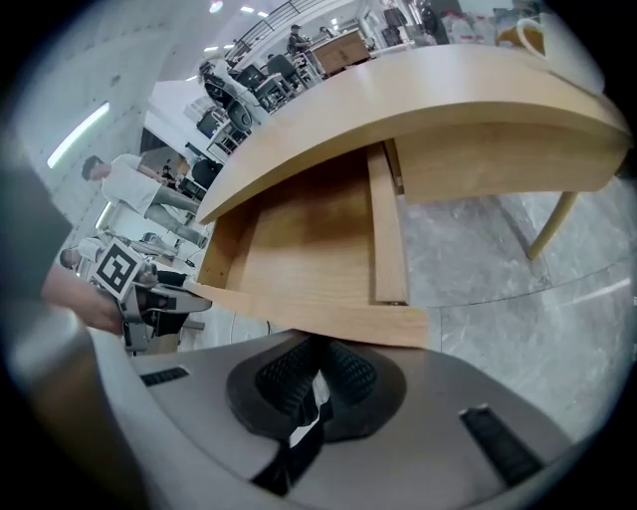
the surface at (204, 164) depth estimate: 184.0 cm
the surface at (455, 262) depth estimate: 36.6 cm
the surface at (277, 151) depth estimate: 14.8 cm
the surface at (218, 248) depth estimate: 29.0 cm
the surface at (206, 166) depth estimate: 186.1 cm
